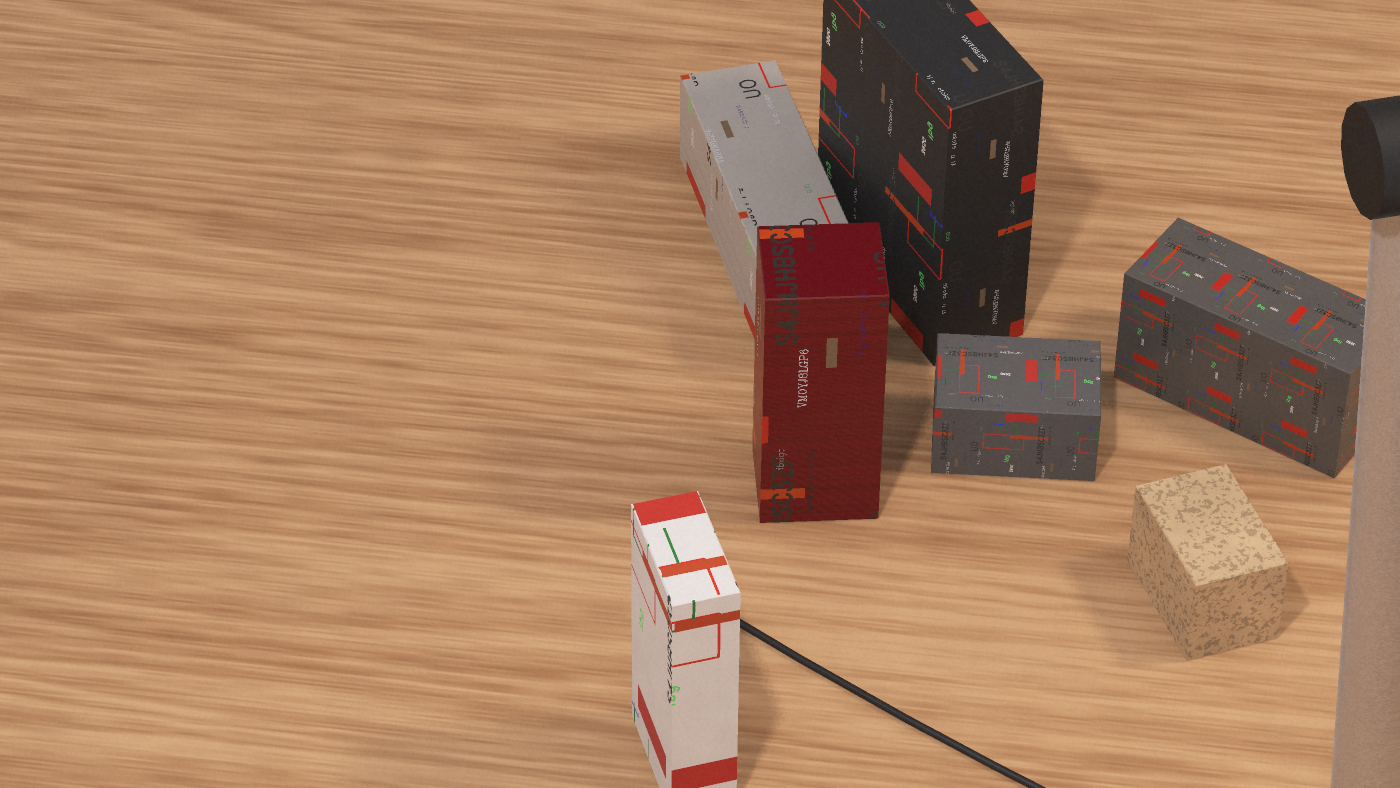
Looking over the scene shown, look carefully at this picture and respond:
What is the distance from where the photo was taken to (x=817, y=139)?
2.783 m

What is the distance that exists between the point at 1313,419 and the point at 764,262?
0.366 meters

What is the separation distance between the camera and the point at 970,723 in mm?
2395

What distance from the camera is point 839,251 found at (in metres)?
2.422

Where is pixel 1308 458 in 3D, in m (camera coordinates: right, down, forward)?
(0.374, 0.040, 2.549)

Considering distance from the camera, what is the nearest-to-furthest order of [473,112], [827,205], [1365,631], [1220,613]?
[1365,631] → [1220,613] → [827,205] → [473,112]

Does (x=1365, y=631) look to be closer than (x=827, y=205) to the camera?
Yes

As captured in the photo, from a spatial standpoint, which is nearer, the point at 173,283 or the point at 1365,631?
the point at 1365,631

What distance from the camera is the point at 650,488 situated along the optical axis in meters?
2.536

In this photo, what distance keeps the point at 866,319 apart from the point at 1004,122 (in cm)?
18.0

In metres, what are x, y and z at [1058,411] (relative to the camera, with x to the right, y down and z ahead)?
(0.217, 0.011, 2.507)

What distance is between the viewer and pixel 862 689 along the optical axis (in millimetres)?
2409

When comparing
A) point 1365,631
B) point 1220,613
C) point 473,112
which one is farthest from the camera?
point 473,112

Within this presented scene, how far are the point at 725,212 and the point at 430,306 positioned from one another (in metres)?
0.198

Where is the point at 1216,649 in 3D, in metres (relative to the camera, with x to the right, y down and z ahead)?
(0.303, 0.150, 2.434)

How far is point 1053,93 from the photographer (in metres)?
2.820

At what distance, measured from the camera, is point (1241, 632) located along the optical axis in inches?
95.73

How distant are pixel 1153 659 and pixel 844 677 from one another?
0.182 m

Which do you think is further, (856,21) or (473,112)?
(473,112)

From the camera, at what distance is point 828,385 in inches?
96.03

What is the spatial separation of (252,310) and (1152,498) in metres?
0.603

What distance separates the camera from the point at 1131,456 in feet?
8.398

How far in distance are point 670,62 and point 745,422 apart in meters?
0.362
